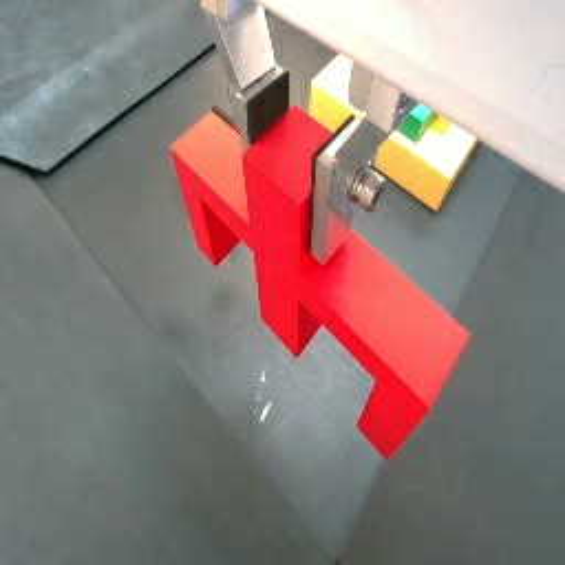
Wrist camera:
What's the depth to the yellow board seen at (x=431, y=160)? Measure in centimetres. 45.5 centimetres
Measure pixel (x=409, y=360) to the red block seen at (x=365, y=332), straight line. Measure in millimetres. 18 millimetres
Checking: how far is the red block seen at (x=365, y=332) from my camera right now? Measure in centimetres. 13.3 centimetres
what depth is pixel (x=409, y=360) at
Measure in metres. 0.127 metres
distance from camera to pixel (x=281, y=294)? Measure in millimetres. 167 millimetres
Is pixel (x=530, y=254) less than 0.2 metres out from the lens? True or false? False
